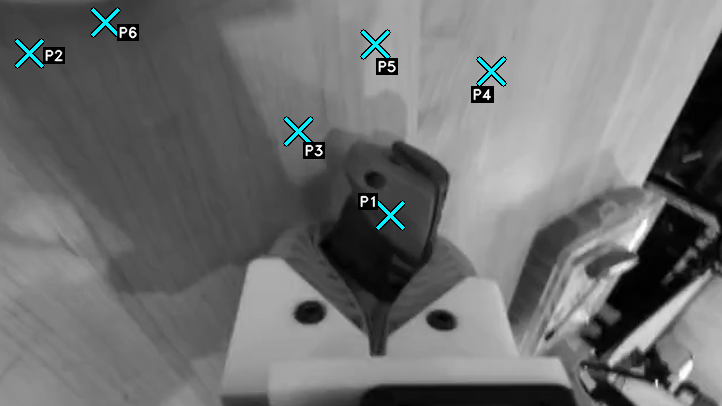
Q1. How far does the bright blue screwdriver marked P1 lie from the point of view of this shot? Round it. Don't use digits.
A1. Seven inches

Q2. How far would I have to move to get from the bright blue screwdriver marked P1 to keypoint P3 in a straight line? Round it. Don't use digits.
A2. Two inches

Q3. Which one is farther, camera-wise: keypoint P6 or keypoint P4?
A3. Keypoint P4

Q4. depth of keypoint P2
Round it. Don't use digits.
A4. Four inches

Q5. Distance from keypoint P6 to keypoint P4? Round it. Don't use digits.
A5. Six inches

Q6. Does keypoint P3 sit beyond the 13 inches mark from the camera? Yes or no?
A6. No

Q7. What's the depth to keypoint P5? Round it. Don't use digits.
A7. Six inches

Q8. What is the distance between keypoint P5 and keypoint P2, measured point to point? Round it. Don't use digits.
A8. Four inches

